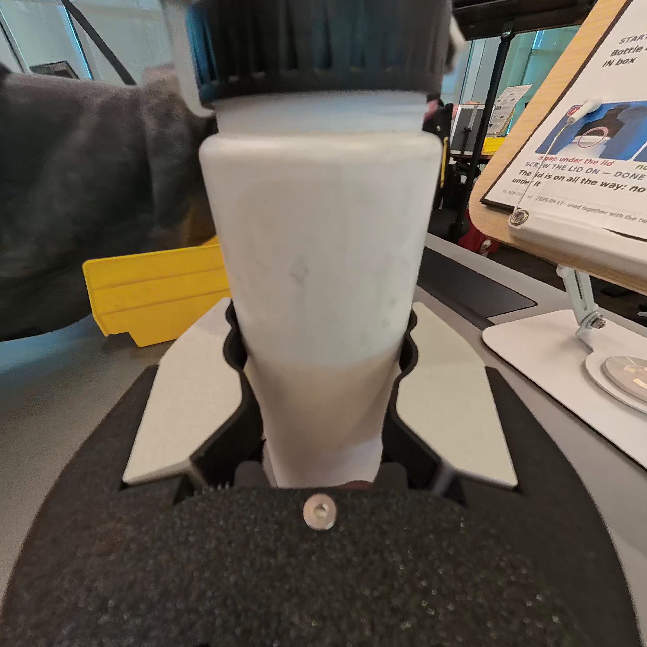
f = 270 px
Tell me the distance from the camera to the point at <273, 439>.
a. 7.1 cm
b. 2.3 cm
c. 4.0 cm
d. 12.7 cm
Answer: d. 12.7 cm
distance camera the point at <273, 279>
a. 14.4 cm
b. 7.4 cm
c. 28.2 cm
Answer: b. 7.4 cm
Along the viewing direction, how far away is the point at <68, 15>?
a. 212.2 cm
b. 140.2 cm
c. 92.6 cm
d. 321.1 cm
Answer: d. 321.1 cm
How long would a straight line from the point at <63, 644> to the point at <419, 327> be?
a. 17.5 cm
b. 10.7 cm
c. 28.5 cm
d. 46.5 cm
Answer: b. 10.7 cm
